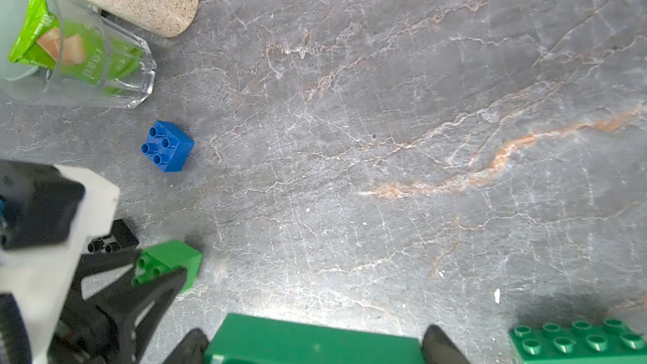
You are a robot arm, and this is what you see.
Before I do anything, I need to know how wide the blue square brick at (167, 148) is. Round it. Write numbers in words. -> four centimetres
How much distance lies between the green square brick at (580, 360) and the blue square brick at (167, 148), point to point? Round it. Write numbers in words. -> thirty-one centimetres
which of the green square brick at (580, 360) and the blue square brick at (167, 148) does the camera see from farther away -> the blue square brick
